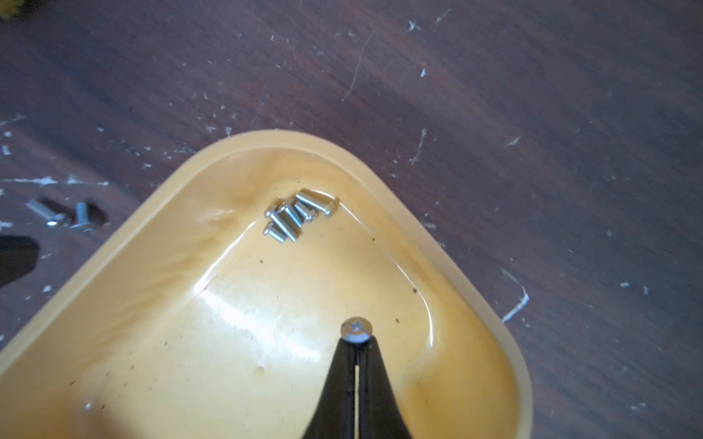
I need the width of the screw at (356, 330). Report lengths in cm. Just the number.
1.2

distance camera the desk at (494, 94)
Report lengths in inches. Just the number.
5.8

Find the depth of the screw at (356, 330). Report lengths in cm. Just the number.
9.3

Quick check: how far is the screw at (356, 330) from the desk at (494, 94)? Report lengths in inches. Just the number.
5.8

